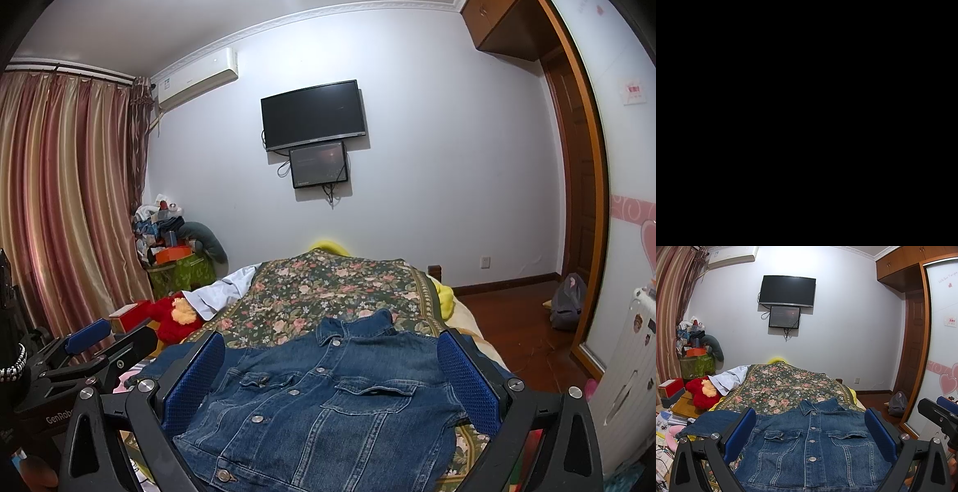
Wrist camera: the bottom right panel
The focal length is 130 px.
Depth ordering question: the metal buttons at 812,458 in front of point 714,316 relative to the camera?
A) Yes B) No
A)
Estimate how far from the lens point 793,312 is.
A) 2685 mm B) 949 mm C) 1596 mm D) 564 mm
C)
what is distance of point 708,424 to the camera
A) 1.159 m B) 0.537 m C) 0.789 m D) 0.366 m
D)
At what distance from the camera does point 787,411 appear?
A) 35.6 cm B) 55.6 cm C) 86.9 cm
B)
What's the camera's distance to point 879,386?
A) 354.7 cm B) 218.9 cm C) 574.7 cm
B)
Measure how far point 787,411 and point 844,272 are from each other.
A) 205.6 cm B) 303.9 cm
A)
